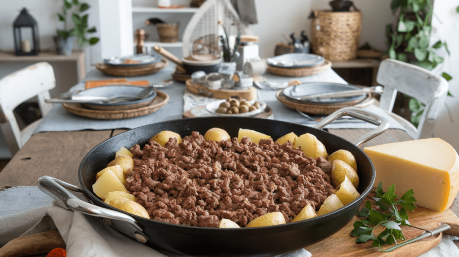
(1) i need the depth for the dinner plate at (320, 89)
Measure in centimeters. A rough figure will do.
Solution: about 177 centimeters
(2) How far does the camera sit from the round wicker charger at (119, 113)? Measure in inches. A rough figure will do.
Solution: about 61 inches
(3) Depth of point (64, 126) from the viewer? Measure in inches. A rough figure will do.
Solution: about 59 inches
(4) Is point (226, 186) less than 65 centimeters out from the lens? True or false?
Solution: false
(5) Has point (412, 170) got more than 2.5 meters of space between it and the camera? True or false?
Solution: false
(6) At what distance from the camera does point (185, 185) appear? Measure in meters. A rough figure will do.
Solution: about 1.01 meters
